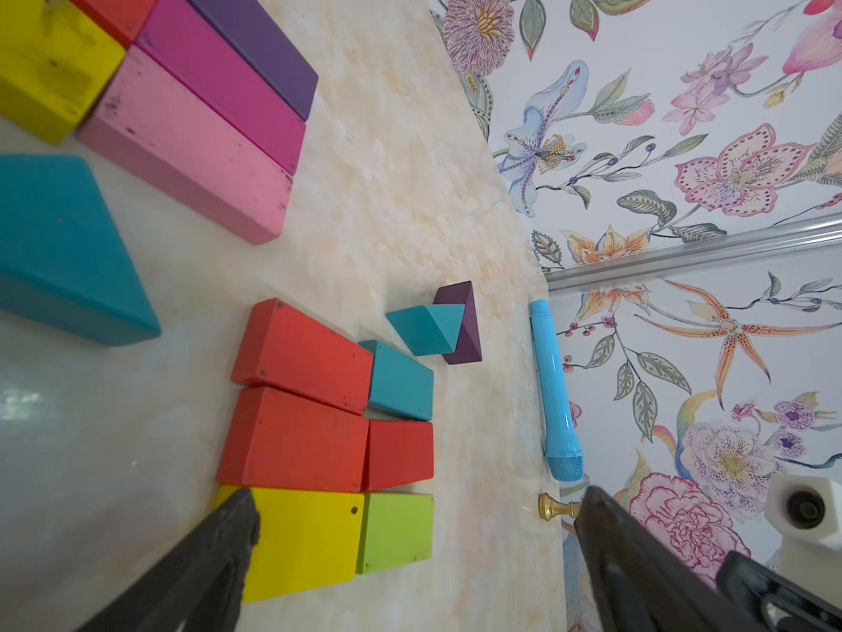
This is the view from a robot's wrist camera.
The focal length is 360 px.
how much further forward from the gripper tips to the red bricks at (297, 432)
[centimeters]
3.6
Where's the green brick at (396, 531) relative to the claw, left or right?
left
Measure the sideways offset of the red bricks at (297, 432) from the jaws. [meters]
0.046 to the left
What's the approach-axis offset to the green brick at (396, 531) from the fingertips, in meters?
0.046
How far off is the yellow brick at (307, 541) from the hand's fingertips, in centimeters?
6.0
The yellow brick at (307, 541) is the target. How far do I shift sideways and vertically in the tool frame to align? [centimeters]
4.1 to the left, 4.1 down
